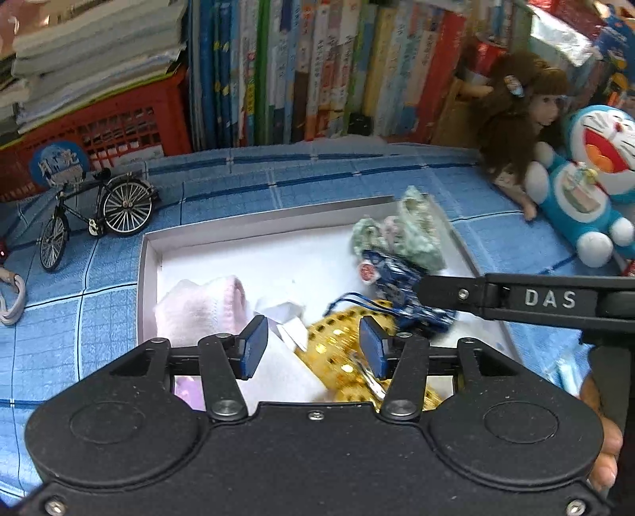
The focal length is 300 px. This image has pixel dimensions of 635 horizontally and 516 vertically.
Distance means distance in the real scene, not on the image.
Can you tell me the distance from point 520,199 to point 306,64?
14.37 inches

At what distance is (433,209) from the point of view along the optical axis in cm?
30.3

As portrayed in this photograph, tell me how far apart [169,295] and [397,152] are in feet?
1.161

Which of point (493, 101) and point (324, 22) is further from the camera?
point (493, 101)

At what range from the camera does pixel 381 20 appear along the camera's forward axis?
0.966 ft

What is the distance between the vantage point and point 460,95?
370mm

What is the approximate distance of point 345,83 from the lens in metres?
0.360

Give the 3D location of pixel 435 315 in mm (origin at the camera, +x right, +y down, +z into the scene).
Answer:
(87, 47, 200)

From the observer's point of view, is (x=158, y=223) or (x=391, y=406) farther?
(x=158, y=223)

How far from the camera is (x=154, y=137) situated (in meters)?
0.288

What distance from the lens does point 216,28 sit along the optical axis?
0.229 metres

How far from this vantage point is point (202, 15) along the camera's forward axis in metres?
0.211

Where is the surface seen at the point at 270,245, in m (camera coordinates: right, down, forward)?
(-0.044, -0.005, 0.282)

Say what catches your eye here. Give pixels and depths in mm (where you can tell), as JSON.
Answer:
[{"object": "pink sock", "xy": [198, 309], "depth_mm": 187}, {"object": "white box", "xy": [150, 254], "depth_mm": 241}, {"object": "blue-tiled worktop", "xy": [326, 186], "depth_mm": 349}, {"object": "white folded cloth", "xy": [283, 313], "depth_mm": 212}, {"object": "plush toys", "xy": [579, 191]}, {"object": "gold sequinned pouch", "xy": [341, 349], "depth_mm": 197}]

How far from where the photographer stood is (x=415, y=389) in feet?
0.218

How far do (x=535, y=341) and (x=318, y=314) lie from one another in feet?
0.795

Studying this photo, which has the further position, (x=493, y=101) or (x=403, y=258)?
(x=493, y=101)

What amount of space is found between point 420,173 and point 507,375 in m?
0.357
